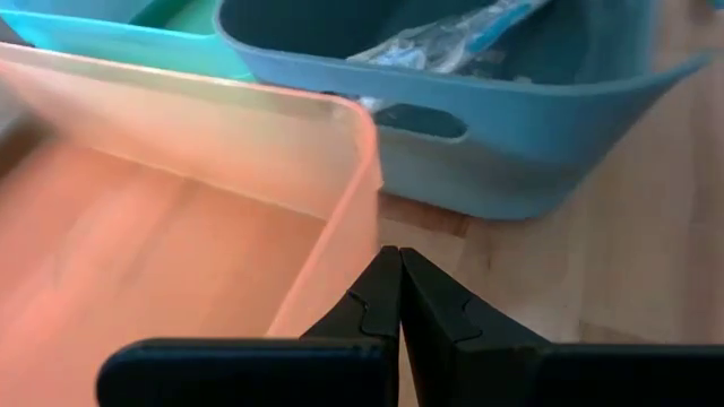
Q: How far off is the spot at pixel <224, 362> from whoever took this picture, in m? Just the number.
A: 0.034
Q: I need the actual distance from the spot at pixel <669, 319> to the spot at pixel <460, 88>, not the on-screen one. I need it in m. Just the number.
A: 0.105
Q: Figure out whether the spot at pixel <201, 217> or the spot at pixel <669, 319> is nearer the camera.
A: spot at pixel <669, 319>
